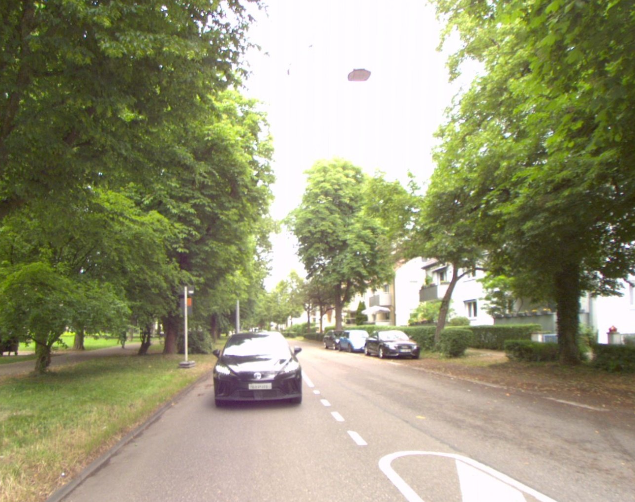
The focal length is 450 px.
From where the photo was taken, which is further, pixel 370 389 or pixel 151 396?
pixel 370 389

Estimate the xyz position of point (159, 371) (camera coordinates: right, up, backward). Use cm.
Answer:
(-566, -421, -1481)

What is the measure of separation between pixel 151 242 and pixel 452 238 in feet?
30.7

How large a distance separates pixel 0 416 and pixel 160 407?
2880 millimetres

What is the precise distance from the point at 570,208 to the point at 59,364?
17.5 m

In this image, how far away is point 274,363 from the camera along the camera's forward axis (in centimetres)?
887

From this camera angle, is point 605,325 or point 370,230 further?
point 370,230

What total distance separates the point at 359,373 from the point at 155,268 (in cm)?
783

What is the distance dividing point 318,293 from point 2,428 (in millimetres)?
43372

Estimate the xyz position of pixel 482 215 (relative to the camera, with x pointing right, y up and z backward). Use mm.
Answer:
(4752, 932, -14725)

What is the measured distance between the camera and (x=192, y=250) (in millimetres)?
16505

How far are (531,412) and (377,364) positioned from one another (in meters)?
11.0

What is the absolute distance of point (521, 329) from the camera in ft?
78.2

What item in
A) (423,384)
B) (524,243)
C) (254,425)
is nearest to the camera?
(254,425)

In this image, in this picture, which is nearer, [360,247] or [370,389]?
[370,389]

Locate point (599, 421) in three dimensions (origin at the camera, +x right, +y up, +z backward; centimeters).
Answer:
(467, -291, -798)

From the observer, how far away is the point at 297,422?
24.9 feet

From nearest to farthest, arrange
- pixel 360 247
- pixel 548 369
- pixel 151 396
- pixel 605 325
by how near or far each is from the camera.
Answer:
1. pixel 151 396
2. pixel 548 369
3. pixel 605 325
4. pixel 360 247

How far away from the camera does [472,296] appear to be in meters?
34.1

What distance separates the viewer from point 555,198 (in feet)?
37.7

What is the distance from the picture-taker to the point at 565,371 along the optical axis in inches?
557

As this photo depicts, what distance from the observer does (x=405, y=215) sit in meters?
15.4

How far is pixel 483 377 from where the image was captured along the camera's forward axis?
47.7 ft
